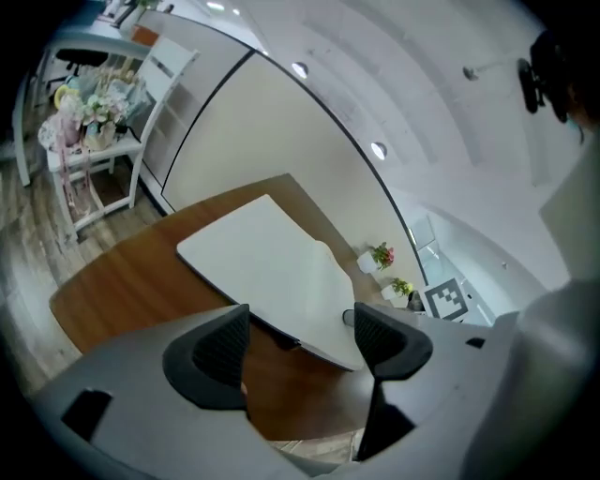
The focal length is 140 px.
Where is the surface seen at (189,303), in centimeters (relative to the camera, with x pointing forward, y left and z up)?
(8.2, 8.4, -4.9)

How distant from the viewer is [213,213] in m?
0.14

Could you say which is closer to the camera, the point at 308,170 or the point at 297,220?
the point at 297,220

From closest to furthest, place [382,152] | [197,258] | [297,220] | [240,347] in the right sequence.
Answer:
1. [240,347]
2. [197,258]
3. [297,220]
4. [382,152]

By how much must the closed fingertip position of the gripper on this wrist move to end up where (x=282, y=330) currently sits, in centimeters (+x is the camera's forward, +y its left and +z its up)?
(1.5, 2.9, -4.0)

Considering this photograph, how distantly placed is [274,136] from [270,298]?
1.794 ft

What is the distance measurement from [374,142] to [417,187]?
158.7 cm

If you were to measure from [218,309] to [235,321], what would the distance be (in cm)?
1.3

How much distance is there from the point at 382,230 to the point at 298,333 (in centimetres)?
57.5

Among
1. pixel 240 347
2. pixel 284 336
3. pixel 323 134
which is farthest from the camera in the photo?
pixel 323 134

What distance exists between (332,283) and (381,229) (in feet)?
1.46

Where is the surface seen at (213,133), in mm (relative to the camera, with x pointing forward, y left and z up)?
(457, 384, 439)

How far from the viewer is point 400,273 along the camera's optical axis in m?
0.67

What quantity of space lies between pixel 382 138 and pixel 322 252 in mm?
5174

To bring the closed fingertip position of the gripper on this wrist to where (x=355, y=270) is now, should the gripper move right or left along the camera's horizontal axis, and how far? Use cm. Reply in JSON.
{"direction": "right", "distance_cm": 17.9}

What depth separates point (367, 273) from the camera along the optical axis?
564 millimetres

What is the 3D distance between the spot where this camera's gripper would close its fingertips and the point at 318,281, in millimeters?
116

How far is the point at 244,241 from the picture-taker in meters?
0.16

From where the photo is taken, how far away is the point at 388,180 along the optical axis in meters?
3.94

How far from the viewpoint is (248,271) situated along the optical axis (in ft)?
0.46

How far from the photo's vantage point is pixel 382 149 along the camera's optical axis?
9.911 ft

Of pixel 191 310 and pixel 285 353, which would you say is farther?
pixel 285 353

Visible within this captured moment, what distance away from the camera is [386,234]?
0.58 m

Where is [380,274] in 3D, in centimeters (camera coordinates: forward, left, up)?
(68.0, -40.4, -19.9)

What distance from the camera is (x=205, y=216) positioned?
134 mm

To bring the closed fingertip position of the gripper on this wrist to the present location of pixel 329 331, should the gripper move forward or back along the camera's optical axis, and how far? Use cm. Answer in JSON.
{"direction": "forward", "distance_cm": 5.9}

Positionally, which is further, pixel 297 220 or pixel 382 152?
pixel 382 152
